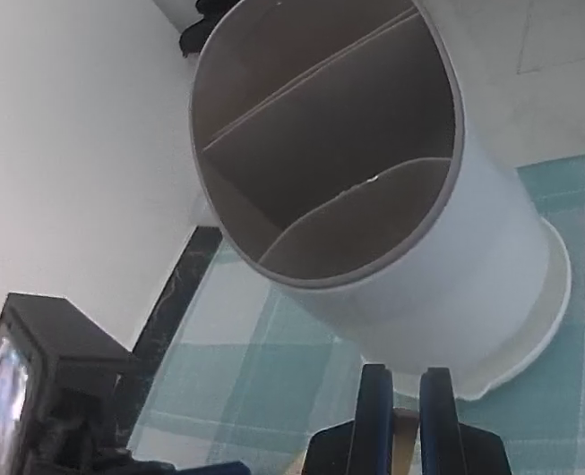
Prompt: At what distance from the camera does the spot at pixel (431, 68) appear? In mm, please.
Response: 187

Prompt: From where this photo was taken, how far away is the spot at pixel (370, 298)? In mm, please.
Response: 183

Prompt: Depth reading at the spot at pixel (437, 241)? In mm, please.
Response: 170

